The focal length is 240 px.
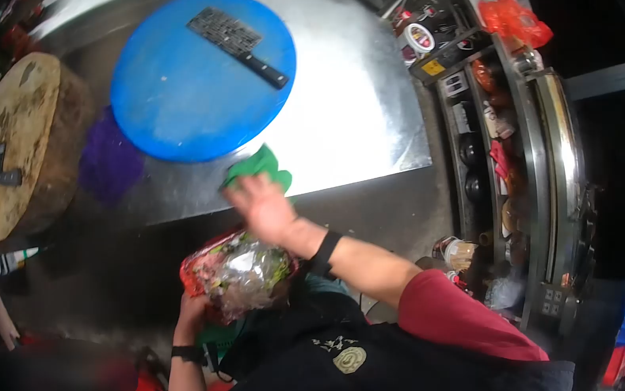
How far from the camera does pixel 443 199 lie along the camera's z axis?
1672 mm

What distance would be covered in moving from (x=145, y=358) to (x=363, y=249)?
1427 millimetres

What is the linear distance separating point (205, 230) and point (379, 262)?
1.552 meters

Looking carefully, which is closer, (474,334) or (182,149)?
(474,334)

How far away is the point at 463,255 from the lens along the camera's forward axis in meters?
1.466

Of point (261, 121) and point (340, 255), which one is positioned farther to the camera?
point (261, 121)

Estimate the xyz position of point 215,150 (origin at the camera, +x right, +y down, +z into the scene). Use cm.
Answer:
(-18.6, -8.3, 43.1)

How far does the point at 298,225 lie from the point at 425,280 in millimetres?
223

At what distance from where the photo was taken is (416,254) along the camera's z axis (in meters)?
1.583

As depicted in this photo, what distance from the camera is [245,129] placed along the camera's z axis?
0.440 m

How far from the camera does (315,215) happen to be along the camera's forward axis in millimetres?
1395

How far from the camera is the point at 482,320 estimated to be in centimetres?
18.6

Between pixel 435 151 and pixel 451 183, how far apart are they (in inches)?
11.06

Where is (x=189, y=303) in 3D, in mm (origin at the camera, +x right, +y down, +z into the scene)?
(-273, 238, 448)

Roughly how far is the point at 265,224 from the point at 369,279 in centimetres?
19.2

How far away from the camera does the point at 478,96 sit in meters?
1.181

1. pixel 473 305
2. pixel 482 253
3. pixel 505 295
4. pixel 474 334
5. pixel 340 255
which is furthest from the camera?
pixel 482 253

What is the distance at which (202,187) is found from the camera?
0.447 m

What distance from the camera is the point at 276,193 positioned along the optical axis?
436mm

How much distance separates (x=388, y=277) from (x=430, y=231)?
1.486m

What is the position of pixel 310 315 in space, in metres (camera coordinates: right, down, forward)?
(-0.006, 0.271, 0.505)

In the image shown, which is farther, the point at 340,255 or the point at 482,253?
the point at 482,253

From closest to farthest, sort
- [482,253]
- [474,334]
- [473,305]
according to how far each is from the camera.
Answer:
[474,334], [473,305], [482,253]
